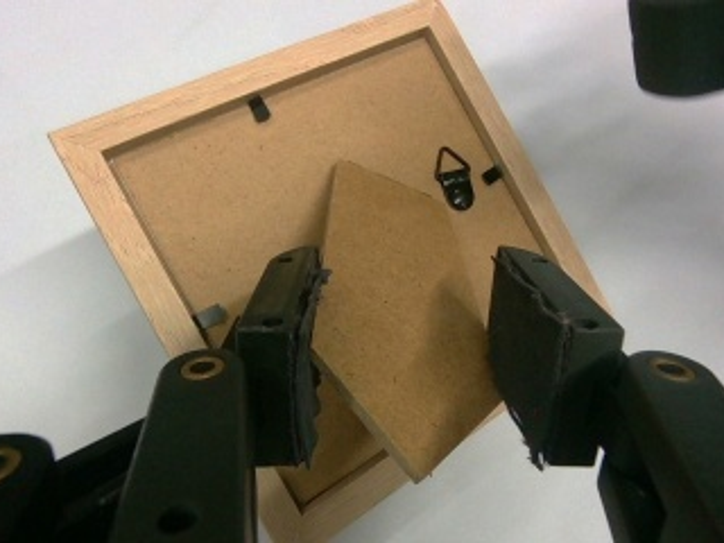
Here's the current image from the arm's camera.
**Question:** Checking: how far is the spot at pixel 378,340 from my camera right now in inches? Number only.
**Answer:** 3.5

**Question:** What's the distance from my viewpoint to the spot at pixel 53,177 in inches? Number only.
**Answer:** 7.8

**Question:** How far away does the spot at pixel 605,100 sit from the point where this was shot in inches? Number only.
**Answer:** 9.2

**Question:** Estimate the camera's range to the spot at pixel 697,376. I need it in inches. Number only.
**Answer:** 2.6

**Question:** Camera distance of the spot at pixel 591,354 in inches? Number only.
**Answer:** 2.8

